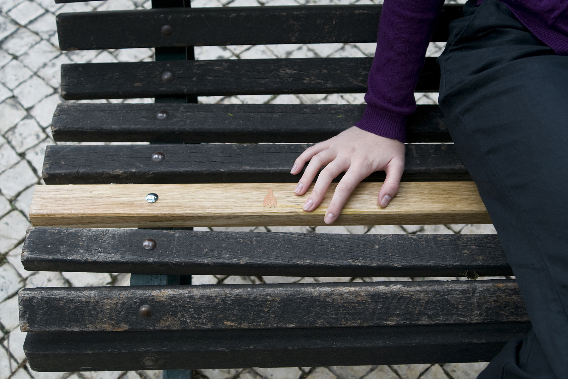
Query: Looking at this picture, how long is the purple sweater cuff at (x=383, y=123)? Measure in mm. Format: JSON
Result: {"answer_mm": 75}
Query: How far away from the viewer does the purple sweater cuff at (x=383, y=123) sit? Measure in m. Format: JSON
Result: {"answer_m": 1.065}
